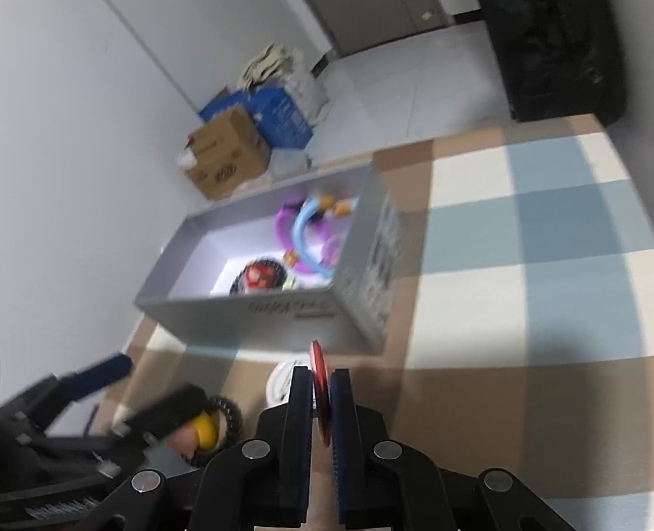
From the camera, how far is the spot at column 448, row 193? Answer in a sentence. In camera coordinates, the spot at column 448, row 193 has a depth of 25.3 cm.
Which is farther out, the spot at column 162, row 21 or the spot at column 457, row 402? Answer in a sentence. Given the spot at column 162, row 21 and the spot at column 457, row 402, the farther one from the lens is the spot at column 162, row 21.
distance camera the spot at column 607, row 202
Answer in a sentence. The spot at column 607, row 202 sits 17.2 cm from the camera.
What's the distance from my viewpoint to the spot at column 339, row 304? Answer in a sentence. The spot at column 339, row 304 sits 16.1 cm from the camera.
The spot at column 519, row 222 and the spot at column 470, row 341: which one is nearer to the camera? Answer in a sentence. In the comparison between the spot at column 519, row 222 and the spot at column 470, row 341, the closer to the camera is the spot at column 470, row 341.
